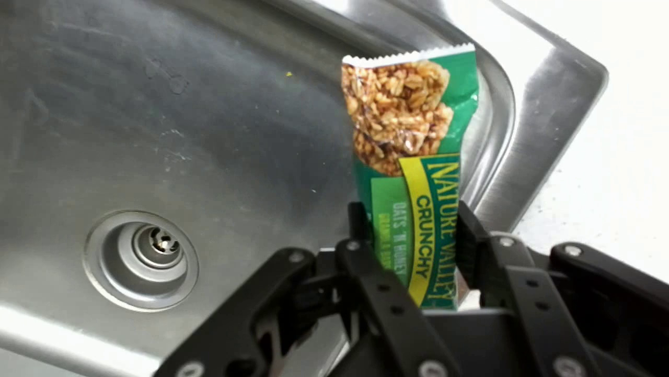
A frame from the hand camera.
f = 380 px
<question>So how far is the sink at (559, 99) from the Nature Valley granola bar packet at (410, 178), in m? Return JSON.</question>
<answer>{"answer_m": 0.111}</answer>
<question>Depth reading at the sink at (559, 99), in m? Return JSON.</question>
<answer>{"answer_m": 0.197}</answer>
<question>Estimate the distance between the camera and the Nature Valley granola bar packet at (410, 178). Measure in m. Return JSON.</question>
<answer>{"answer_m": 0.141}</answer>
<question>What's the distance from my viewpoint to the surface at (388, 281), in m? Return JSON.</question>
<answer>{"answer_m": 0.100}</answer>
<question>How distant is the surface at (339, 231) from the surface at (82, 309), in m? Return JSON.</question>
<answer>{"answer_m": 0.292}</answer>
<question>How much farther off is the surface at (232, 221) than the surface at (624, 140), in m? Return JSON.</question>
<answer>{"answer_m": 0.162}</answer>
